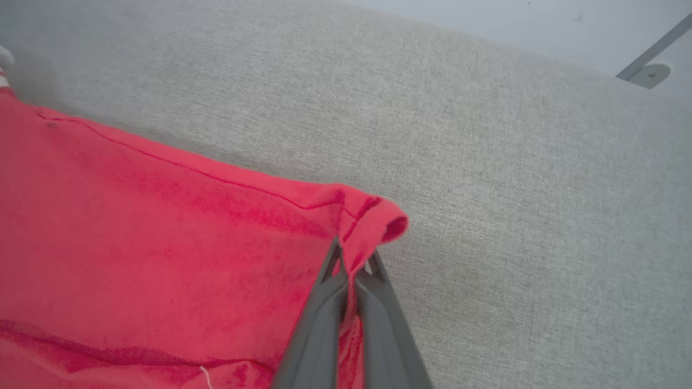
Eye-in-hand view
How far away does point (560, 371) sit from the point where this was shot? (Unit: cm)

15.0

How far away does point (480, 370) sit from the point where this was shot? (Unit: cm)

14.8

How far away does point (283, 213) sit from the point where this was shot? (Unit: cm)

15.3

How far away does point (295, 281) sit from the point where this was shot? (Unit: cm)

14.7

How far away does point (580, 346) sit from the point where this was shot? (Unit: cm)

15.4

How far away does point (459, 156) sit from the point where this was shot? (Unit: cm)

18.8

